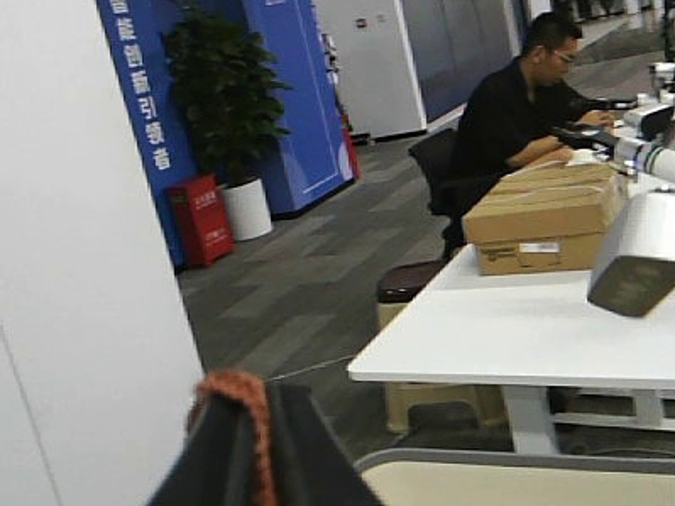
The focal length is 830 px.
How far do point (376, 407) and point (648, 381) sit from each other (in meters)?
1.682

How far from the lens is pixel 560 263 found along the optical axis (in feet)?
6.106

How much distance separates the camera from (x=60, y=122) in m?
1.331

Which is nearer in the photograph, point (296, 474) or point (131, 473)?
point (296, 474)

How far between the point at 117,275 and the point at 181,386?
274mm

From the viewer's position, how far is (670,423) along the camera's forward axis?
7.985 feet

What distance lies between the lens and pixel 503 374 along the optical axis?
145.1 cm

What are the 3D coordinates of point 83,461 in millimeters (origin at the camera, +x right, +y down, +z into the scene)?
(-403, 331, 1309)

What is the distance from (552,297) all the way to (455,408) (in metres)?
1.101

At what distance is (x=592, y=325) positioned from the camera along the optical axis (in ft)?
5.103

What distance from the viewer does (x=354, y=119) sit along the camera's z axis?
6.747 meters

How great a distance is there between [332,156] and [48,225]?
4908 mm

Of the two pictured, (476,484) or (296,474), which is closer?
(296,474)

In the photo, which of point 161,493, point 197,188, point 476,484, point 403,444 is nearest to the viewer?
point 161,493

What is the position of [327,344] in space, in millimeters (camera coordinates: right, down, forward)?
(-45, 386, 3556)

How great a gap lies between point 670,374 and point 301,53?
15.957 feet

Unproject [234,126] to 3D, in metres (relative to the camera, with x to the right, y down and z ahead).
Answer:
(-0.689, -0.850, 5.521)

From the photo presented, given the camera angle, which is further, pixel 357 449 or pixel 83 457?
pixel 357 449

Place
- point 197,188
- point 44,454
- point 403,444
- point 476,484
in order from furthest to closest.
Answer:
1. point 197,188
2. point 403,444
3. point 44,454
4. point 476,484

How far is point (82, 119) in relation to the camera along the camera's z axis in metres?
1.380

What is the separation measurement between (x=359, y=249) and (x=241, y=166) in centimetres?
129.2

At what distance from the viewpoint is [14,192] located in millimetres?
1224

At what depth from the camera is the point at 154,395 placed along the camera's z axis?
58.87 inches
